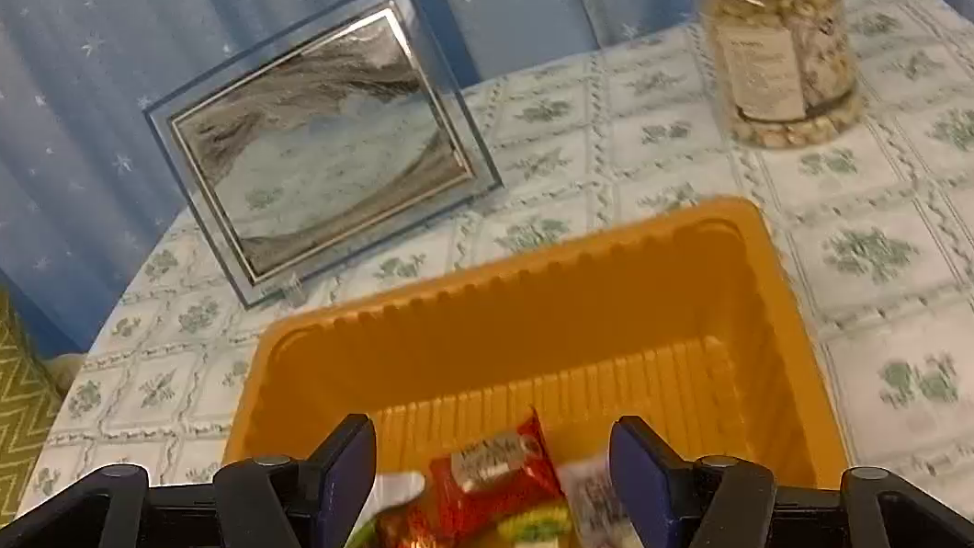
Length of the straight line joining the orange plastic tray at (670, 320) and the red snack packet at (502, 473), in cm?
11.2
So how far away from us is the orange plastic tray in this picture, in cm?
33.1
Tell me the width of the red snack packet at (502, 473) in the real world. Measure in cm.
3.6
Give me a length estimate for the red snack packet at (502, 473). Measure in cm.
5.4
